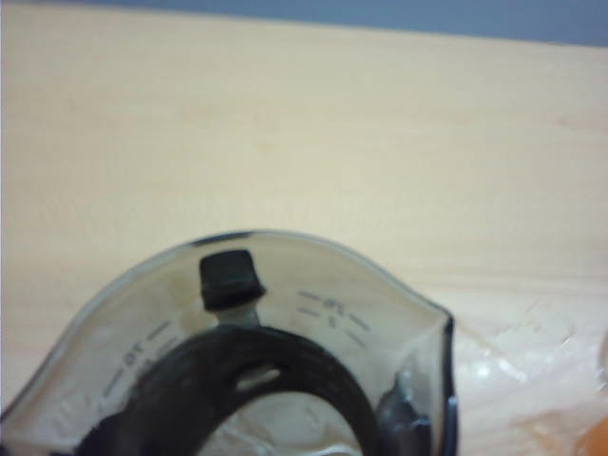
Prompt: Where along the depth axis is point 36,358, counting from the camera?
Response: About 15.8 cm.

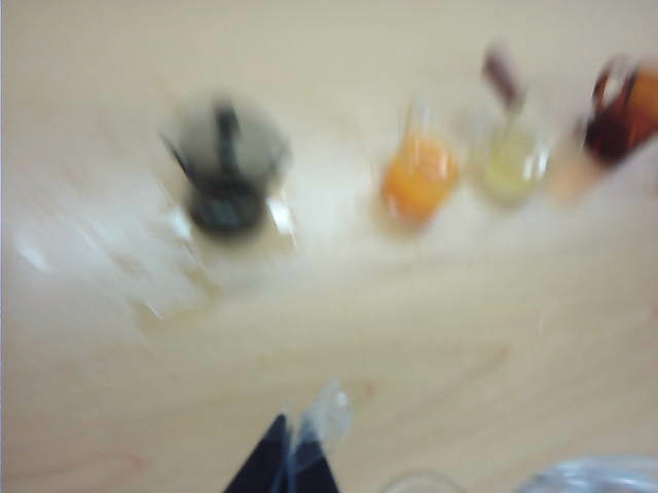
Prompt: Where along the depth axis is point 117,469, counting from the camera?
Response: About 24.2 cm.

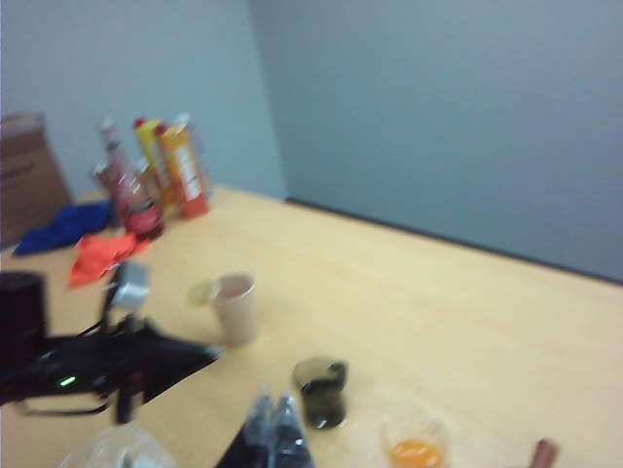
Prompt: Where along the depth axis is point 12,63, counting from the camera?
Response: About 166.0 cm.

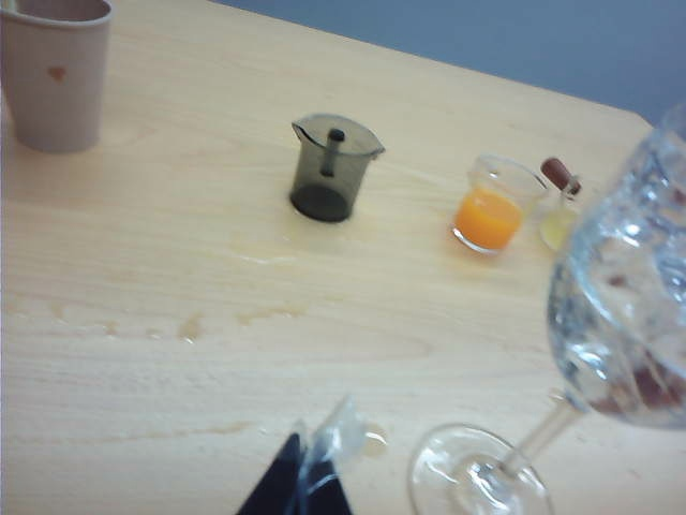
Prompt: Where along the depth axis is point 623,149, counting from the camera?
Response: About 70.3 cm.

